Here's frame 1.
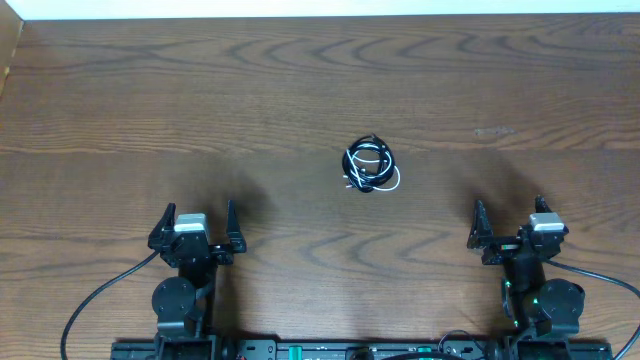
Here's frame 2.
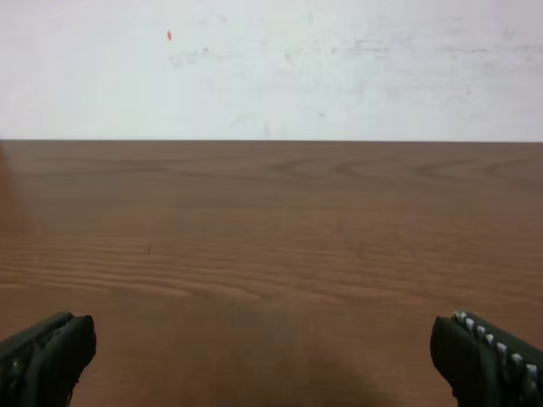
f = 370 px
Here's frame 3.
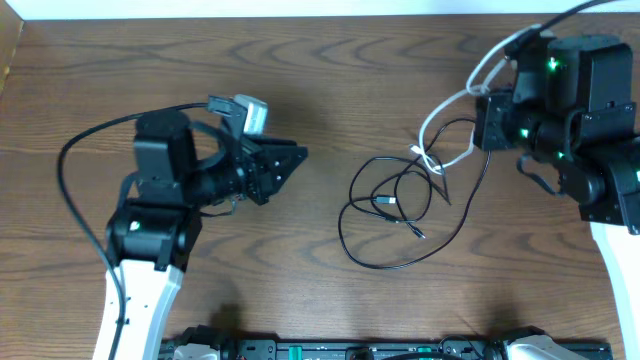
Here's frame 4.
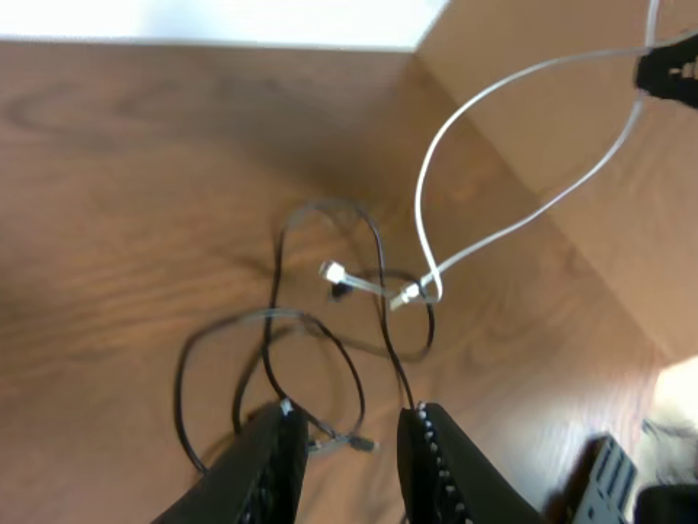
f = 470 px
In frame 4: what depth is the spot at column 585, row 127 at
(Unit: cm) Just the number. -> 84.6
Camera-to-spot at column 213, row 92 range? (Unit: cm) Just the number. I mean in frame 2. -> 58.1
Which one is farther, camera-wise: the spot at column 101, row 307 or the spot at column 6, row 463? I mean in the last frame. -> spot at column 101, row 307
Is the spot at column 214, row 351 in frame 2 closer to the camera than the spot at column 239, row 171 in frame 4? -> yes
